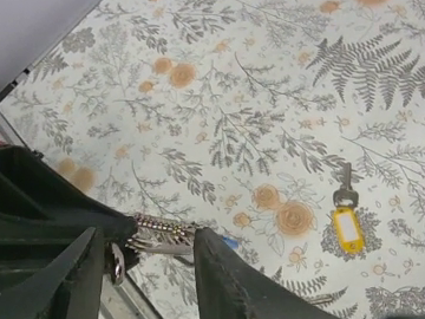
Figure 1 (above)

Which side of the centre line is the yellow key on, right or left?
Right.

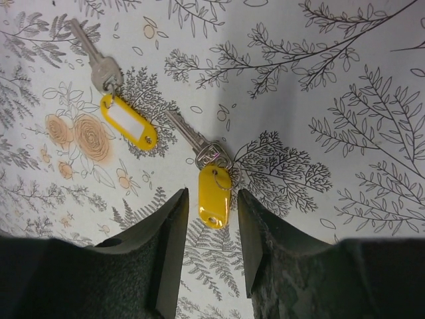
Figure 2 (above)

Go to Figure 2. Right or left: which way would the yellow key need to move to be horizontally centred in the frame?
Right.

